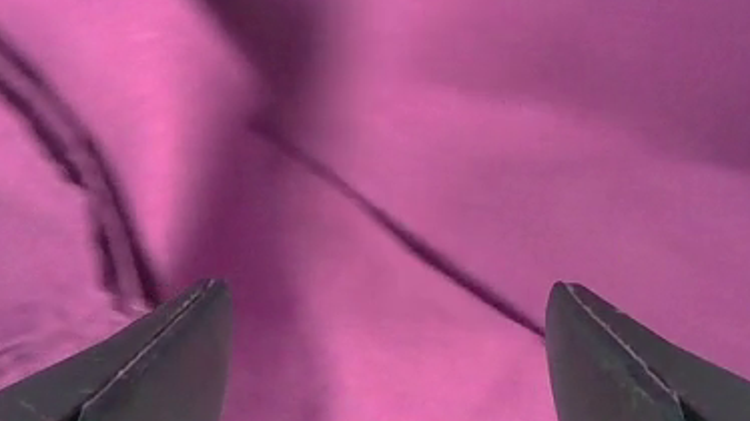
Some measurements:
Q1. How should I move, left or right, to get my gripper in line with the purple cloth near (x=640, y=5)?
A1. Right!

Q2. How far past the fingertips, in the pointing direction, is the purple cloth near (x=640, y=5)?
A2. Something like 57 millimeters.

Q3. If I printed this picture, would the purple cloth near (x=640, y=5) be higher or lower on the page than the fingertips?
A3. In the picture, the purple cloth near (x=640, y=5) appears higher than the fingertips.

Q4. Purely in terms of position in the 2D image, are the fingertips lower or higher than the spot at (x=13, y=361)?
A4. In the 2D image, the fingertips appear higher than the spot at (x=13, y=361).

